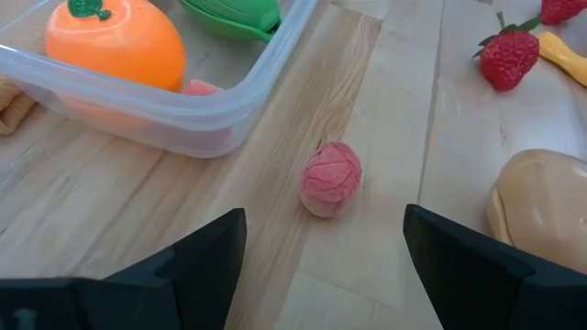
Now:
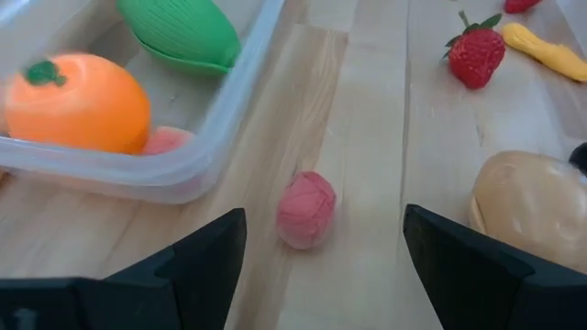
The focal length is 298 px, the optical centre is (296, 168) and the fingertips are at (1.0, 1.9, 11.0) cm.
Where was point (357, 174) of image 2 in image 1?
[381, 156]
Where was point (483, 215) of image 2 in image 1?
[504, 206]
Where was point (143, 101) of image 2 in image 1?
[182, 49]
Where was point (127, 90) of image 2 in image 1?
[168, 35]
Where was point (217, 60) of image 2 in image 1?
[255, 23]
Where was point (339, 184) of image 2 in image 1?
[363, 162]
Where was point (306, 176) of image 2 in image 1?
[335, 146]
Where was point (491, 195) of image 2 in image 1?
[514, 188]
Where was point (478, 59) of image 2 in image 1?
[511, 60]
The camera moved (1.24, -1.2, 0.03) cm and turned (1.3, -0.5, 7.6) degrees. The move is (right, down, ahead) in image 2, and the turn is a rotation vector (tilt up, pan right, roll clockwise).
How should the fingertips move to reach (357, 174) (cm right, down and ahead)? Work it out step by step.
Match in image 1: (381, 156)
Lens distortion: small
Corrected for the turn = (381, 156) rotated by (-1.3, 0.5, -7.6) degrees = (382, 151)
Parallax in x = 382 - 357 = 25 px
Pixels from centre = 382 - 296 = 86 px
Depth = (focal length * move right - pixels from centre * move ahead) / parallax = (298 * 1.24 - 86 * 0.03) / 25 = (369.52 - 2.58) / 25 = 366.94 / 25 = 14.7 cm
Right of the camera = (x - centre x) * depth / focal length = (357 - 296) * 14.7 / 298 = 3.0 cm
Down from the camera = (y - centre y) * depth / focal length = (174 - 168) * 14.7 / 298 = 0.3 cm
From the fingertips = (right, down, depth) - fingertips = (3.0, 0.3, 14.7) - (1.0, 1.9, 11.0) = (2.0, -1.6, 3.7) cm
Would the fingertips close on that exact spot? no
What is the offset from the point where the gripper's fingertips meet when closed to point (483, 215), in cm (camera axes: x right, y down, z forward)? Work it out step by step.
Match in image 1: (504, 206)
Lens distortion: small
Corrected for the turn = (504, 206) rotated by (-1.3, 0.5, -7.6) degrees = (512, 185)
Parallax in y = 185 - 215 = -30 px
Pixels from centre = 185 - 168 = 17 px
Depth = (focal length * move down - pixels from centre * move ahead) / parallax = (298 * (-1.2) - 17 * 0.03) / (-30) = (-357.6 - 0.51) / (-30) = -358.11 / (-30) = 11.9 cm
Right of the camera = (x - centre x) * depth / focal length = (483 - 296) * 11.9 / 298 = 7.5 cm
Down from the camera = (y - centre y) * depth / focal length = (215 - 168) * 11.9 / 298 = 1.9 cm
From the fingertips = (right, down, depth) - fingertips = (7.5, 1.9, 11.9) - (1.0, 1.9, 11.0) = (6.5, 0.0, 0.9) cm
Would the fingertips close on that exact spot? no
